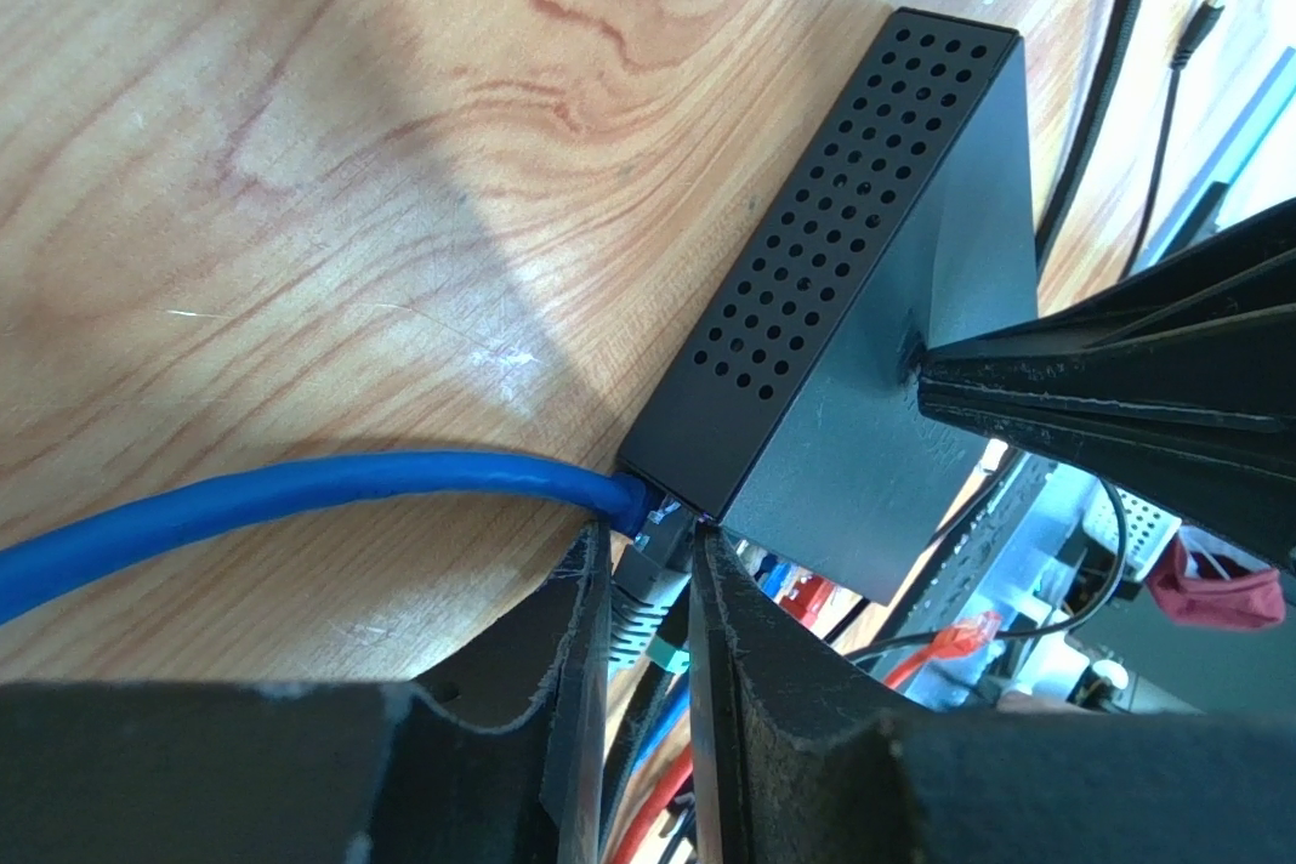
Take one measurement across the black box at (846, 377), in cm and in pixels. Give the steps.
Real span ≈ 9.8 cm
Endpoints: (745, 539), (1025, 93)
Span in the image = √((1025 - 745)² + (539 - 93)²) = 527 px
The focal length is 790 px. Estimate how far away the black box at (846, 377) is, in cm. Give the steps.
Depth = focal length · real span / span in the image = 790 · 9.8 / 527 = 14.7 cm
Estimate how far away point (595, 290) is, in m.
0.121
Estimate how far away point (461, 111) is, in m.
0.090
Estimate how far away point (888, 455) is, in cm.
18.5
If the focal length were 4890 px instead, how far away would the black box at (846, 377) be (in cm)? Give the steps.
Depth = focal length · real span / span in the image = 4890 · 9.8 / 527 = 90.9 cm
